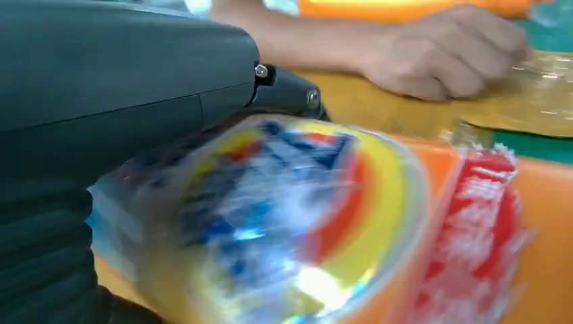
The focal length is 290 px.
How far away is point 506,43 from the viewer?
0.199 m

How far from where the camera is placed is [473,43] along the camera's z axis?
7.92 inches

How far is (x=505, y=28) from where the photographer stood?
200mm

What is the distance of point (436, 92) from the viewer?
21.4cm

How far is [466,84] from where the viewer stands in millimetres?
205
